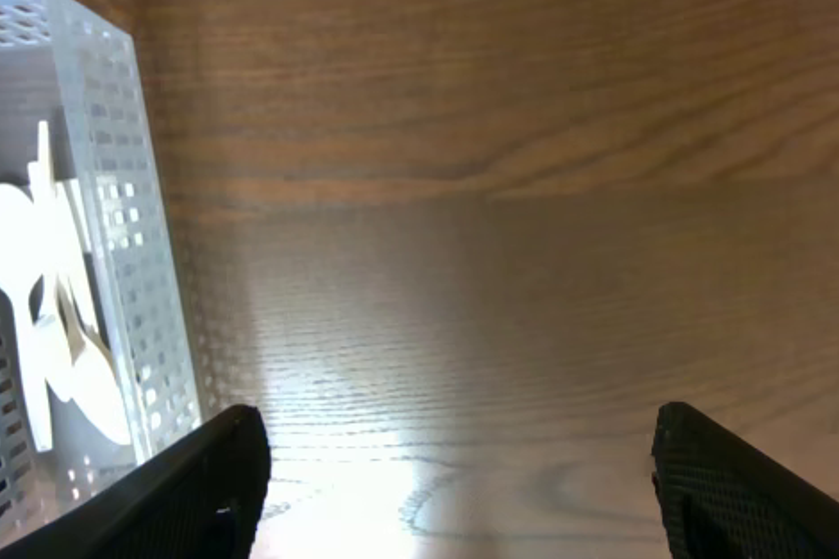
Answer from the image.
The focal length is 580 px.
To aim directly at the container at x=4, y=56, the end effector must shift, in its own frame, up.
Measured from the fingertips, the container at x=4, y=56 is 38.2 centimetres away.
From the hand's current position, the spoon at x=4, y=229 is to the left.
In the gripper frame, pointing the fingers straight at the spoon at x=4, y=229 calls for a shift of 26.6 centimetres left and 6.5 centimetres down.
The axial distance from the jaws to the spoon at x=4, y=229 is 23.8 centimetres.
